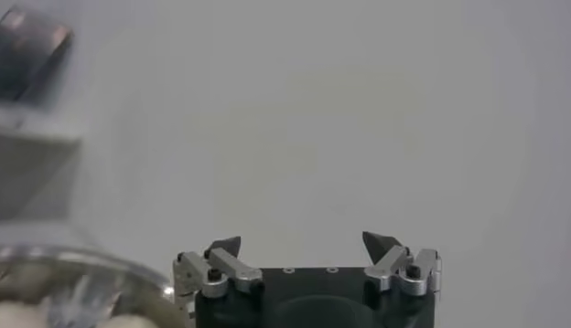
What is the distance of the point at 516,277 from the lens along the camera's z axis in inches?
14.39

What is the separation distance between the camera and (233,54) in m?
0.597

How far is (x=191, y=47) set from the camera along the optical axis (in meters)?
0.645

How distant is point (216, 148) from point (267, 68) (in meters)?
0.180

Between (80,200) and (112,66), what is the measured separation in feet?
1.112

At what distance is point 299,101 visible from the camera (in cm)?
53.0

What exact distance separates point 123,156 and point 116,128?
76 mm

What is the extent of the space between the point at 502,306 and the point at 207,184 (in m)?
0.500

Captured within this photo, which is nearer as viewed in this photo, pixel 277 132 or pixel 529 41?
pixel 529 41

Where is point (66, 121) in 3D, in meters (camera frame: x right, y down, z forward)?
(-0.578, -0.111, 0.798)

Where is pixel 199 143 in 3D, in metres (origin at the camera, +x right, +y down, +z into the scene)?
(-0.171, -0.040, 0.607)

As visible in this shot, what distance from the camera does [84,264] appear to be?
346 millimetres

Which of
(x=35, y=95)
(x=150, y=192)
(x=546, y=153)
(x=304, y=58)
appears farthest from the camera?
(x=35, y=95)

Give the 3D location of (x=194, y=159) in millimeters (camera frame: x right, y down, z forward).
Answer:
(-183, -9, 608)

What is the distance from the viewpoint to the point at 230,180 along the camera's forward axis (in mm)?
569

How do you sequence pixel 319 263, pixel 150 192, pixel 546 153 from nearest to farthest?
pixel 546 153
pixel 319 263
pixel 150 192

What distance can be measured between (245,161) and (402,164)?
0.272m

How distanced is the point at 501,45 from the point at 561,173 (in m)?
0.187

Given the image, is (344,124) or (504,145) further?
(344,124)

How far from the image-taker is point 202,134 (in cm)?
60.7

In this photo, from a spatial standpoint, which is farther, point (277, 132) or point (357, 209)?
point (277, 132)

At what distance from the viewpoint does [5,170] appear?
0.879m

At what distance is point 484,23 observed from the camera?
426mm
